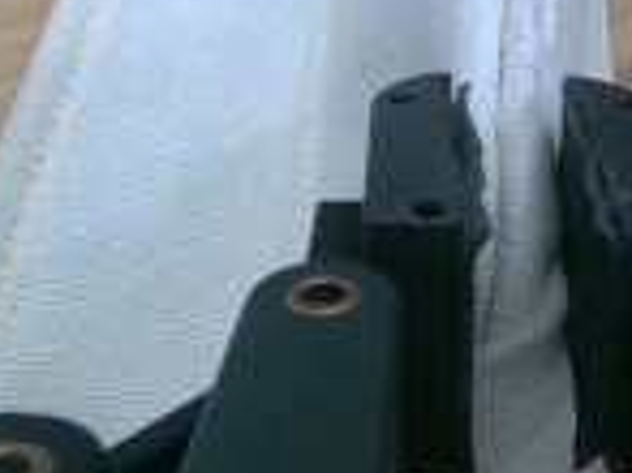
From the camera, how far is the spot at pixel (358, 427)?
approximately 62 mm
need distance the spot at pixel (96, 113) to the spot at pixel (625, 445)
approximately 126 mm
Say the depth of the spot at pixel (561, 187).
approximately 109 mm
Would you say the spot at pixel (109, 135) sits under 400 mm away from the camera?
yep
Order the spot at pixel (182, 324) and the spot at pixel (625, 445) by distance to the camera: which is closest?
the spot at pixel (625, 445)
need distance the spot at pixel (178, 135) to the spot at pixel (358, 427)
approximately 124 mm
